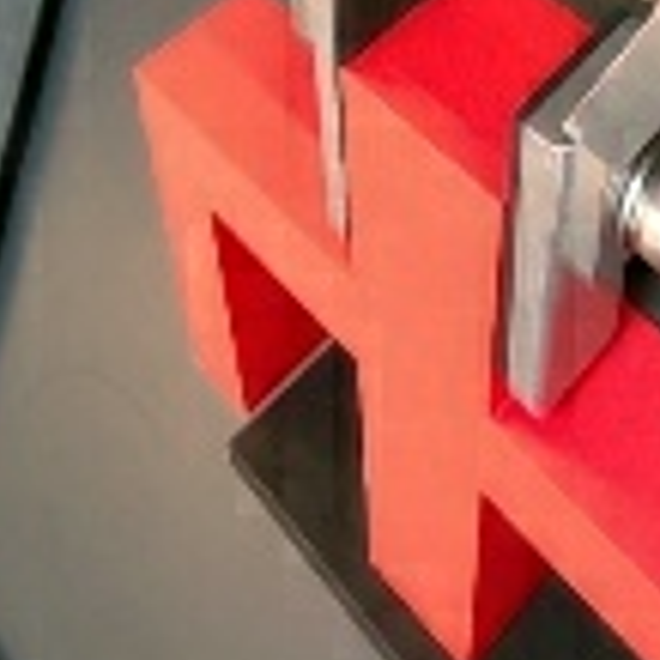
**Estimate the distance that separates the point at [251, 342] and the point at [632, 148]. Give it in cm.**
13 cm.

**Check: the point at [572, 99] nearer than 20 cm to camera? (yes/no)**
Yes.

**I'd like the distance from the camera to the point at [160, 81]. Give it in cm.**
19 cm.

